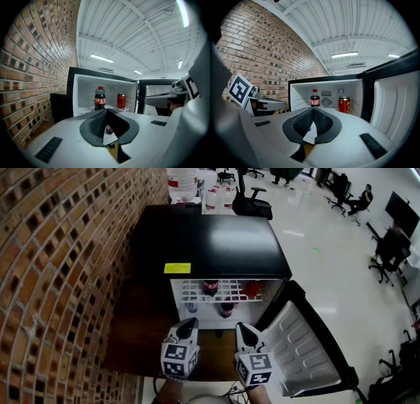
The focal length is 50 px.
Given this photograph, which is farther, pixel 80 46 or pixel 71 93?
pixel 80 46

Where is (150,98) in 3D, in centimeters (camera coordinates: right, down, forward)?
(13.7, 4.6, 11.6)

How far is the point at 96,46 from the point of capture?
1.802 m

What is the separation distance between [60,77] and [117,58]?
2731mm

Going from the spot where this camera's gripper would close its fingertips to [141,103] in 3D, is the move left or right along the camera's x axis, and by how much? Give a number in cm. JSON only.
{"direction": "right", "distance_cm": 23.0}

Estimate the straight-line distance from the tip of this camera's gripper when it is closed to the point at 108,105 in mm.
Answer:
323

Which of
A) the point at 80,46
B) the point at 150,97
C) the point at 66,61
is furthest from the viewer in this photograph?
the point at 80,46

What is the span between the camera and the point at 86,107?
331 mm

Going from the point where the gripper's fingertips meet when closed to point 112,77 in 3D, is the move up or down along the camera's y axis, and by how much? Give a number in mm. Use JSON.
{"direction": "up", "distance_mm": 81}

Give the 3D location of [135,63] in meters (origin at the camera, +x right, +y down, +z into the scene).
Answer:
(1.885, -1.292, 2.755)

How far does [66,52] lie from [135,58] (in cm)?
299.5

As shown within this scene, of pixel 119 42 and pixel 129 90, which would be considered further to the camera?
pixel 119 42

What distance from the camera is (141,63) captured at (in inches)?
104.08

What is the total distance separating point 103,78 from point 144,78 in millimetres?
5111

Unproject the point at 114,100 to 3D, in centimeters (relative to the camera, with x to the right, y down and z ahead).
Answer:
(8.5, 16.9, 46.7)

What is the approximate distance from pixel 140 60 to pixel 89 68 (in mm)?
3747

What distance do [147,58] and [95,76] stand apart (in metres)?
3.334

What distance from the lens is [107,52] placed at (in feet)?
6.954

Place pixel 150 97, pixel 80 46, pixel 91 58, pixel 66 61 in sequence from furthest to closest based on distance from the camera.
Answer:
1. pixel 91 58
2. pixel 80 46
3. pixel 66 61
4. pixel 150 97

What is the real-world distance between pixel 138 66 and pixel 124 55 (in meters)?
1.771

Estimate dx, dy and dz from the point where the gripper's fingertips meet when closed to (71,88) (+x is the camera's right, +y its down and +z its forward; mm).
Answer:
(-117, -36, 31)

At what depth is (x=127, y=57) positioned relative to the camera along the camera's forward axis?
2.168 meters

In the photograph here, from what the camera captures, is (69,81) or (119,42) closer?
(69,81)

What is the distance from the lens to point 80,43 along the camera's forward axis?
156.9cm

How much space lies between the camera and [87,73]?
16.9 cm

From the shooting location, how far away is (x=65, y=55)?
2.439 ft

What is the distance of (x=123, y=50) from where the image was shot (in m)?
1.896
